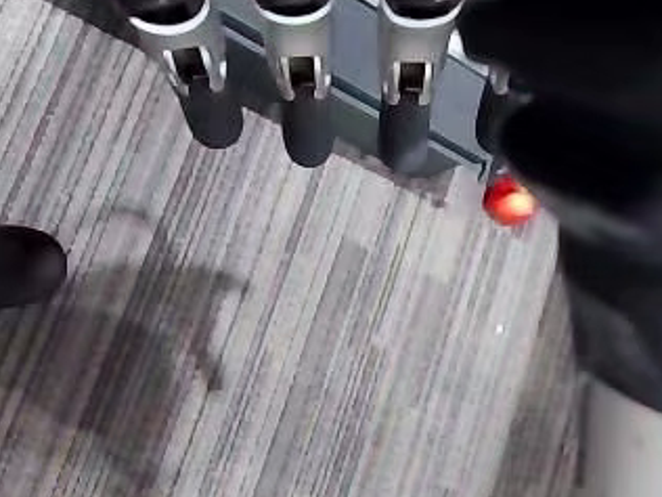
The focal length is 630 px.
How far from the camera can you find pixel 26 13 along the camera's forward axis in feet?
1.870

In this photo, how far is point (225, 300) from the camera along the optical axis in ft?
1.985

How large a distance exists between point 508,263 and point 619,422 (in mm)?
660

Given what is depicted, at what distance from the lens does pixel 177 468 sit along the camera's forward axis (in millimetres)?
575

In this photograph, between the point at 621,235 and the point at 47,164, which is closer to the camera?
the point at 621,235

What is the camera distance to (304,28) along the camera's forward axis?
0.145 m

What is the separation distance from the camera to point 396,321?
0.663m

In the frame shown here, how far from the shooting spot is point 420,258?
67.9cm

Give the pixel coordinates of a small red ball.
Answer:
(510, 204)

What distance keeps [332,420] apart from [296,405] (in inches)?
1.61

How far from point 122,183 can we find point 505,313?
42.4cm

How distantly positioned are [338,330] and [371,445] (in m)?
0.126

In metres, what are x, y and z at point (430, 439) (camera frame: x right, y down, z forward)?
(0.108, 0.206, 0.664)

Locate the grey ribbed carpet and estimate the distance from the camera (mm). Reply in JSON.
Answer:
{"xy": [214, 414], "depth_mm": 591}

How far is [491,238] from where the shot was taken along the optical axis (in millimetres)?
713

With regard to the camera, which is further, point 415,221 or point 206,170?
point 415,221

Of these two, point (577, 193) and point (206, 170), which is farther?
point (206, 170)

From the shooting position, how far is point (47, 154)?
22.25 inches

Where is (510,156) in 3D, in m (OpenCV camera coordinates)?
(0.022, -0.011, 0.078)
